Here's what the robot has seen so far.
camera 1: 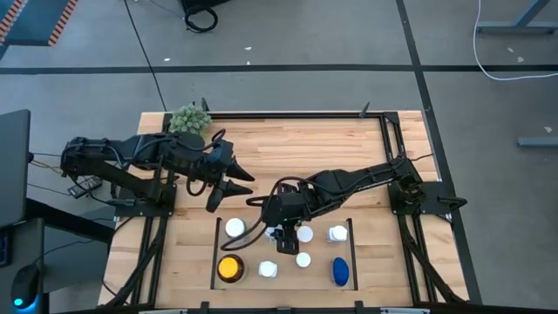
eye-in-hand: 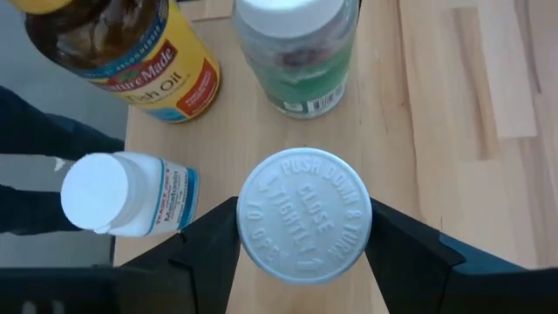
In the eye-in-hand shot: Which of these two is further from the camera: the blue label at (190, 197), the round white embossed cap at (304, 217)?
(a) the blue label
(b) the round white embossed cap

(a) the blue label

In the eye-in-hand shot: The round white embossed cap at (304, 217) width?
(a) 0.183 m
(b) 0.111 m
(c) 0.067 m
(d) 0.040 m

(d) 0.040 m

